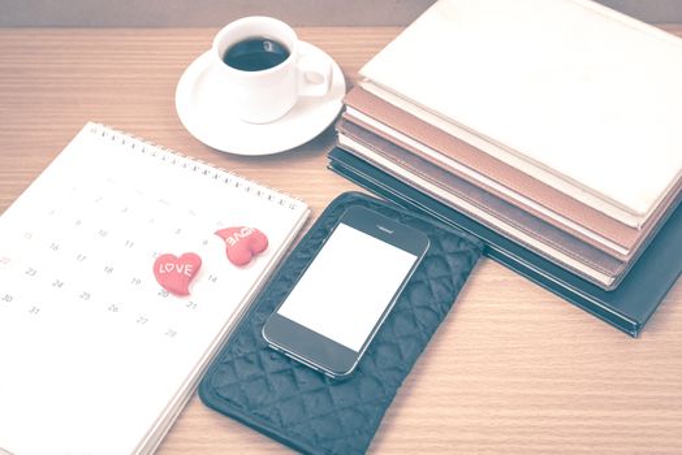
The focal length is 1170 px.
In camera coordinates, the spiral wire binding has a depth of 835 mm.
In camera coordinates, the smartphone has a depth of 770 mm.
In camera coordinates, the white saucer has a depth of 854 mm.
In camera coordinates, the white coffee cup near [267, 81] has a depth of 825 mm.
